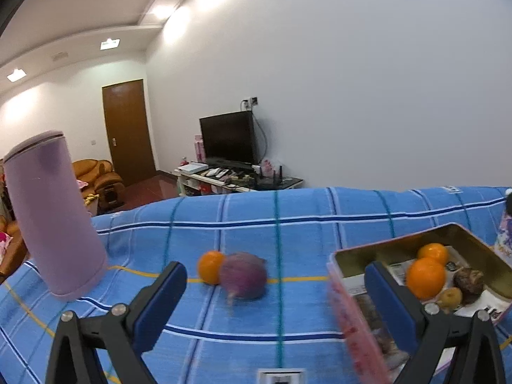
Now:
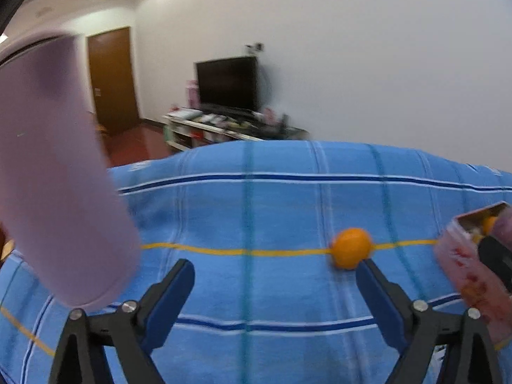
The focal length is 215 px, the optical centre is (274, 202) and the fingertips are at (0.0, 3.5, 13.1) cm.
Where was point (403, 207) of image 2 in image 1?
[297, 247]
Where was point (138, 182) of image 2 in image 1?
[112, 226]
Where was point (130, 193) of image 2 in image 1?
[104, 233]
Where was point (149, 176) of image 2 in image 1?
[119, 223]
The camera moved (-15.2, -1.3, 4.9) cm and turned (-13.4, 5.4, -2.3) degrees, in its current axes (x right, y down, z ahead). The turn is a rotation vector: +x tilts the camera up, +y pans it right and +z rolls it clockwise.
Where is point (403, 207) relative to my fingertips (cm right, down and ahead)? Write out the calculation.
Same point in image 1: (297, 247)
Lens distortion: too large to triangulate
Depth by eye ≈ 22.4 cm
Right of the camera ≈ 15.4 cm
Down from the camera ≈ 0.6 cm
From the fingertips = (right, down, depth) - fingertips = (15.4, 0.6, 22.4) - (0.0, 3.5, 13.1) = (15.4, -2.9, 9.3) cm
Would the fingertips close on that exact spot? no
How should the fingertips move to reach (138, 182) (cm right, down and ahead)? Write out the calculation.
Same point in image 1: (112, 226)
Lens distortion: too large to triangulate
Depth by eye ≈ 23.5 cm
Right of the camera ≈ -17.4 cm
Down from the camera ≈ -2.6 cm
From the fingertips = (right, down, depth) - fingertips = (-17.4, -2.6, 23.5) - (0.0, 3.5, 13.1) = (-17.4, -6.1, 10.4) cm
Would the fingertips close on that exact spot? no
